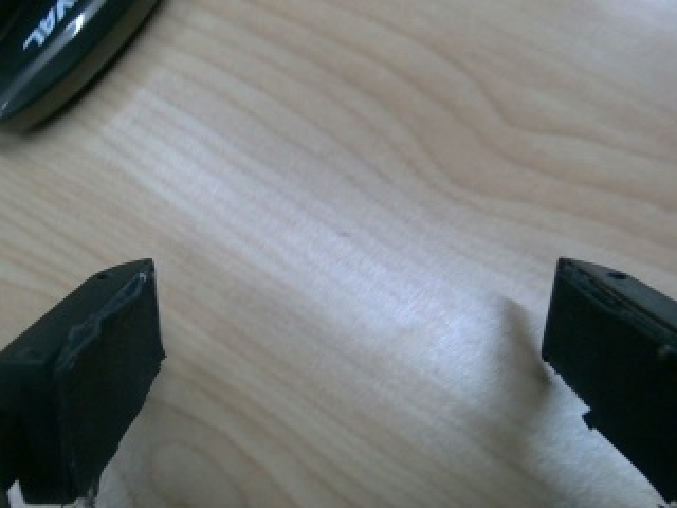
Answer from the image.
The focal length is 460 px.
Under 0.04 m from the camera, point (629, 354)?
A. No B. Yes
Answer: A
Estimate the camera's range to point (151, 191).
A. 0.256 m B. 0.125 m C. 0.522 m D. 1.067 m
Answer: B
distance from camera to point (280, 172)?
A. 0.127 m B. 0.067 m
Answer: A
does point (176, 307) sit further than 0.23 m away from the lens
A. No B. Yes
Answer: A
